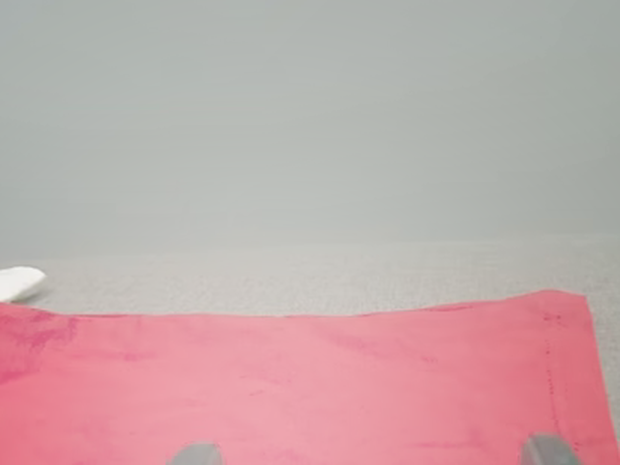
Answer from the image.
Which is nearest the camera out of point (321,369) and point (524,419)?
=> Point (524,419)
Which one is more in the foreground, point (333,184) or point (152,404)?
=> Point (152,404)
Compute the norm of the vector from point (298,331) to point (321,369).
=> 0.027 m
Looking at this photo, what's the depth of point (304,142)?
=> 0.688 m
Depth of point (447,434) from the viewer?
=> 0.228 m
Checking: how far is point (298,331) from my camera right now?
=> 0.294 m
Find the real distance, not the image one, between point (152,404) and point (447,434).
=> 0.111 m
